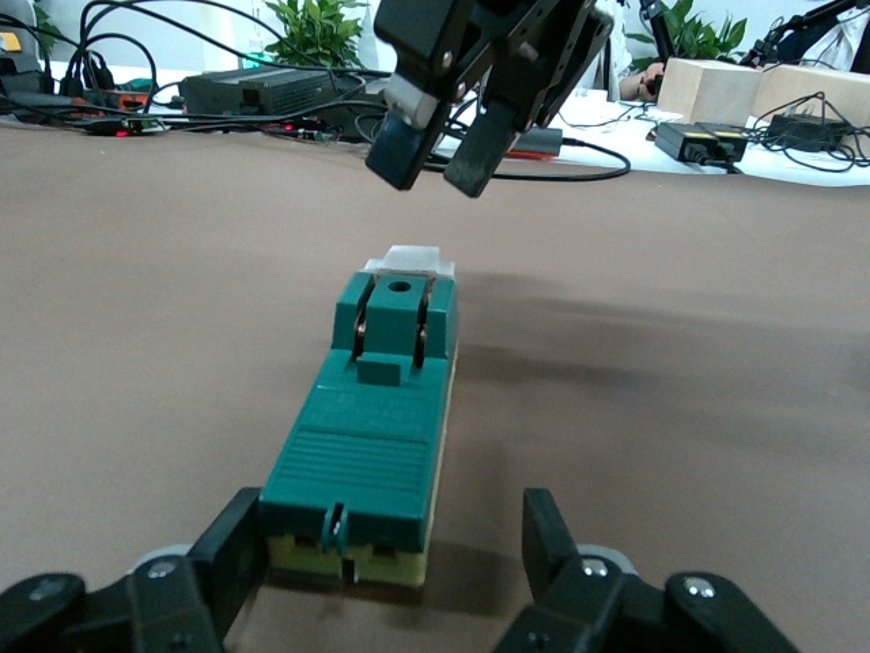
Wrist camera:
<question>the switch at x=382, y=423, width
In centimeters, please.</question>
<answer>4 centimeters</answer>
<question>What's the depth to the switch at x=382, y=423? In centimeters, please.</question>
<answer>16 centimeters</answer>
